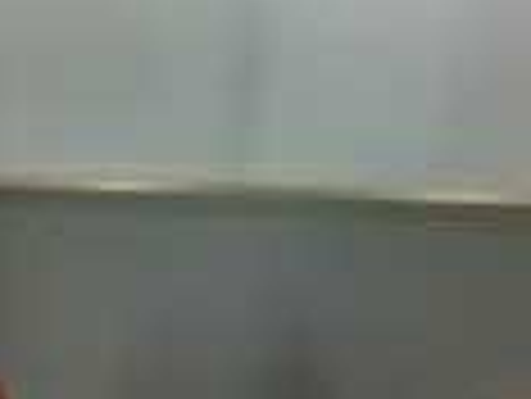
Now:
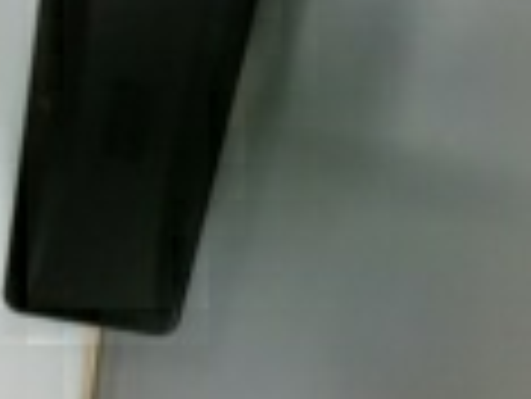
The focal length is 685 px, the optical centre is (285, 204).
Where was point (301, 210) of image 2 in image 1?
out of view
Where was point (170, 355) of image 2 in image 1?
out of view
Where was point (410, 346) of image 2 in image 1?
out of view
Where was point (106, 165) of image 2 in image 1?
out of view
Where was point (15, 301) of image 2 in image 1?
out of view
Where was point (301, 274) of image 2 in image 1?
out of view
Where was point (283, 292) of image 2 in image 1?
out of view
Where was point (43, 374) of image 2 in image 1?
out of view
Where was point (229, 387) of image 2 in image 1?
out of view
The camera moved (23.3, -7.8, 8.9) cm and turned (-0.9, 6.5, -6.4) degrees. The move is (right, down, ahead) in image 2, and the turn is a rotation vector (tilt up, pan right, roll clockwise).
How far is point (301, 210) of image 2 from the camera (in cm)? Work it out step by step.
In image 1: out of view, so can't triangulate
Depth by eye ≈ 23.3 cm
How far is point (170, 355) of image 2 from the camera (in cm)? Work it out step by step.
In image 1: out of view, so can't triangulate
Depth by eye ≈ 25.1 cm
